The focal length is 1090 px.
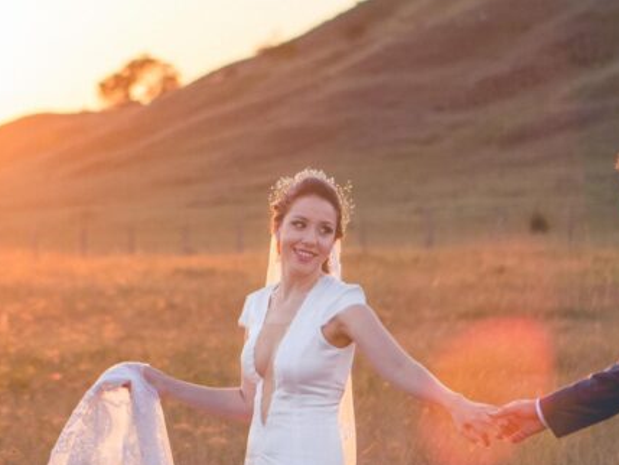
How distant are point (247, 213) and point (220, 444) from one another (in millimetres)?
45289

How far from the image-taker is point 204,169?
74300 millimetres

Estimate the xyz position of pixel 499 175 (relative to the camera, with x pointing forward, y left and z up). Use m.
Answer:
(57.74, -9.88, 2.97)

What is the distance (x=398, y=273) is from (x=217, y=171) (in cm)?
4991

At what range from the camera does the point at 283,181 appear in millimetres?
5192

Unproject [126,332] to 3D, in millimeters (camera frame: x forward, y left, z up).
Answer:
(16520, 2821, -1544)

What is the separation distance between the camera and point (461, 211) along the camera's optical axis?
47.3m

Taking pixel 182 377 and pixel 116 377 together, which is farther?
pixel 182 377

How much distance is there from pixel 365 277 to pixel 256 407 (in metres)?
18.4

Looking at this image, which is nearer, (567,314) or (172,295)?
(567,314)

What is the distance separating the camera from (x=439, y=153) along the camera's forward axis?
6753cm

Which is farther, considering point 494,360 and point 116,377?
point 494,360

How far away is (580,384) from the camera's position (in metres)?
4.46

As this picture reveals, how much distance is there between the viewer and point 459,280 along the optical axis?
22.1 m

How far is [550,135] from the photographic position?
66.4 m

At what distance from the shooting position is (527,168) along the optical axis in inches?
2322

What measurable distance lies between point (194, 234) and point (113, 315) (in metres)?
29.6

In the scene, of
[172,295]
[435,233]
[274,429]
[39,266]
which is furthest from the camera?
[435,233]

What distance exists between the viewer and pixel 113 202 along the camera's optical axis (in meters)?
67.6

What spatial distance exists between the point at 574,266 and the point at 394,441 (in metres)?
15.5

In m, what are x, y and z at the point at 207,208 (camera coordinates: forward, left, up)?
(58.62, 5.58, 1.29)

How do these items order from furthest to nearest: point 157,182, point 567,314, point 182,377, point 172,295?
1. point 157,182
2. point 172,295
3. point 567,314
4. point 182,377

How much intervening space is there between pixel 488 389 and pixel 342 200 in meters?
7.26
